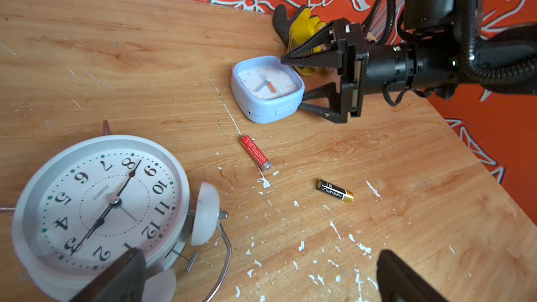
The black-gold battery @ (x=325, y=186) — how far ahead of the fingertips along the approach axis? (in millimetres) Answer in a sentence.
Measured along the approach axis, the fingertips are short of the black-gold battery @ (x=325, y=186) by 165 millimetres.
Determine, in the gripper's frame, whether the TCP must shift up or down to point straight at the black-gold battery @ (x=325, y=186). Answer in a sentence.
In gripper coordinates, the vertical direction toward the black-gold battery @ (x=325, y=186) is down.
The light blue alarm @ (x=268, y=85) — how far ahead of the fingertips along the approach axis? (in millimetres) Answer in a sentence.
Measured along the approach axis, the fingertips are short of the light blue alarm @ (x=268, y=85) by 249 millimetres.
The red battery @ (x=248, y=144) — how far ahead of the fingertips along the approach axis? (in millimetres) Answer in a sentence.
Measured along the approach axis, the fingertips are short of the red battery @ (x=248, y=144) by 181 millimetres.
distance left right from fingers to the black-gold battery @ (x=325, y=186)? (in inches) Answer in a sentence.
Laterally, the black-gold battery @ (x=325, y=186) lies away from the gripper tips by 3.0 inches right.
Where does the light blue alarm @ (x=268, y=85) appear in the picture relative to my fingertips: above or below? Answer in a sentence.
The light blue alarm @ (x=268, y=85) appears above the fingertips in the picture.
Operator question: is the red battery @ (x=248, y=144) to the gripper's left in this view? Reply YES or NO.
YES.
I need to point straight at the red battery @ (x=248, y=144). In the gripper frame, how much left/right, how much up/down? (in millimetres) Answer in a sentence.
In gripper coordinates, pointing the fingers straight at the red battery @ (x=248, y=144) calls for a shift of 22 millimetres left and 44 millimetres down.
